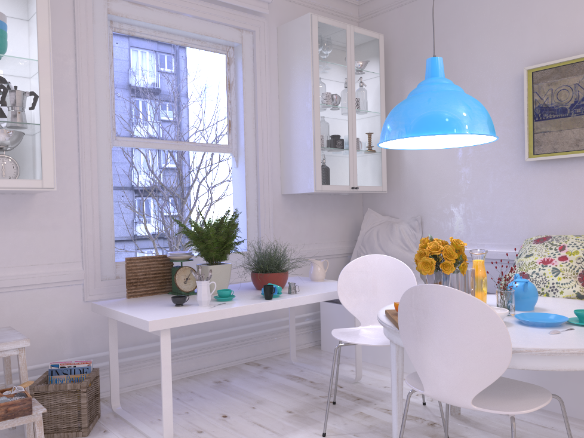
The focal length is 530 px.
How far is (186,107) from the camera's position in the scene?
3818 mm

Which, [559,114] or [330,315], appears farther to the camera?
[330,315]

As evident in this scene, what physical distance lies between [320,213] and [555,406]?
228 centimetres

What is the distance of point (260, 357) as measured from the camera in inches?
155

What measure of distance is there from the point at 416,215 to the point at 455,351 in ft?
8.90

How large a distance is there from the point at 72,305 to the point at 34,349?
312 millimetres

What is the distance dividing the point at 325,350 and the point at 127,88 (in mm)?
2409

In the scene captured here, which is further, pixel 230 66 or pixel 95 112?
pixel 230 66

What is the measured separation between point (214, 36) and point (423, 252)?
95.1 inches

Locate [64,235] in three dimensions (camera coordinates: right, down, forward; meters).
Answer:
(-1.34, 0.10, 3.13)

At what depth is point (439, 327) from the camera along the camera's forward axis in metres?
1.75

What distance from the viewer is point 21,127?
262 centimetres

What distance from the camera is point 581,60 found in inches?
129

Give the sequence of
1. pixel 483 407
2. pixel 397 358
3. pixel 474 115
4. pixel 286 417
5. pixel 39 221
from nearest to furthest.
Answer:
pixel 483 407 → pixel 397 358 → pixel 474 115 → pixel 286 417 → pixel 39 221

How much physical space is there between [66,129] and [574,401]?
3.18 m

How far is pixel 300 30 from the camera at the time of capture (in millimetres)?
3956

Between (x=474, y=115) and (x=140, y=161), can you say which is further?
(x=140, y=161)

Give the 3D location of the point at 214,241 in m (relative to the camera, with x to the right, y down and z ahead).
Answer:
(-0.45, 0.13, 3.08)

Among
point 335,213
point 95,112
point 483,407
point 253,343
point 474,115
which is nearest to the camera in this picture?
point 483,407

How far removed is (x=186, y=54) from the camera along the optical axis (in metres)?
3.82

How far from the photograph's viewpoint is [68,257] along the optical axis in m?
3.14

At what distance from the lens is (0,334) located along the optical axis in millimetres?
2568

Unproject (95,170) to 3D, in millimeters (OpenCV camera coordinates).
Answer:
(-1204, -296, 3250)
